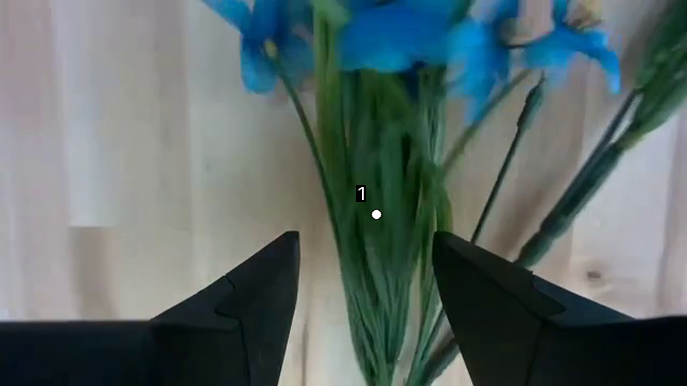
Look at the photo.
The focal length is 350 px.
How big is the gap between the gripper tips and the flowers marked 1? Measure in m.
0.010
